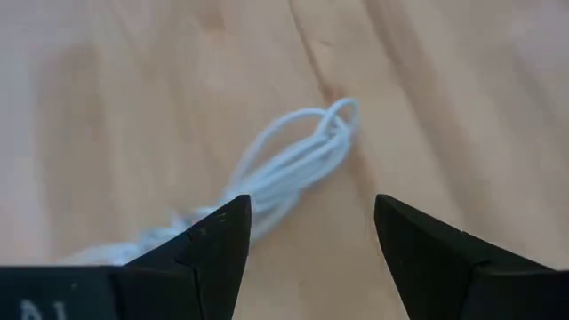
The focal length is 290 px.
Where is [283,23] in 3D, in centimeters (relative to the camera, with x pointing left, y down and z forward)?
(0.2, -9.1, 18.8)

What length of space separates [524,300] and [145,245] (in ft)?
0.536

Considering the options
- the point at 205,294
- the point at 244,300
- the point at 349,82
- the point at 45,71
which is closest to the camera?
the point at 205,294

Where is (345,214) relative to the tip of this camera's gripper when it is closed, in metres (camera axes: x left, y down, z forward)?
(-0.022, 0.009, 0.047)

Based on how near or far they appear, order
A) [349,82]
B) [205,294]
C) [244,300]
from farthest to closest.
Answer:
1. [349,82]
2. [244,300]
3. [205,294]

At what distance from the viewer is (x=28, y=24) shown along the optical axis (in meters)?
0.204

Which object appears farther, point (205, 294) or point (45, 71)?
point (45, 71)

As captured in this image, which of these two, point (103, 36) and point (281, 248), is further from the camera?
point (103, 36)

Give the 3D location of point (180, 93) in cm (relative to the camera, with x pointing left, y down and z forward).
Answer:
(6.7, -4.4, 18.2)

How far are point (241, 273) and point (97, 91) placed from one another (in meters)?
0.168

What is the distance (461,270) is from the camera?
2.40 inches

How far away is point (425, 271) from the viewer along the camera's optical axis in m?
0.074

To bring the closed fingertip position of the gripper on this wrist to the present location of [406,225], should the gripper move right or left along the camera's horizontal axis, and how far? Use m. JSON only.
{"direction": "right", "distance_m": 0.025}

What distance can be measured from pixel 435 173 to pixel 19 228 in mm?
243

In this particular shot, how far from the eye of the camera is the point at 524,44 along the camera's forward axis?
0.171 m

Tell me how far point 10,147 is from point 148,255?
0.192 meters

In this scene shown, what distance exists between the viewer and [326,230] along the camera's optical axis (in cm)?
15.5

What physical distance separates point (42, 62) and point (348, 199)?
8.82 inches

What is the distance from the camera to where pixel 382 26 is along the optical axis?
0.181m

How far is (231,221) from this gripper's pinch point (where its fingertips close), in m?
0.038

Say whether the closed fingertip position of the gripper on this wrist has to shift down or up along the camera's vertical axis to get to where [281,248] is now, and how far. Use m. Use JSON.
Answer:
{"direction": "down", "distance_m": 0.027}

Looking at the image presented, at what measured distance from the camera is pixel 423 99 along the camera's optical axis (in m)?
0.168

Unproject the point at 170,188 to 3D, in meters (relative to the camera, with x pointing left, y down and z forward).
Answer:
(0.068, 0.015, 0.168)

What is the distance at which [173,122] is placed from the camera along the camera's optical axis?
0.178 meters

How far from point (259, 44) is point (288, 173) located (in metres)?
0.091

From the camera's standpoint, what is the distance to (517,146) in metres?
0.158

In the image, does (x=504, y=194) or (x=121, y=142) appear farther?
(x=121, y=142)
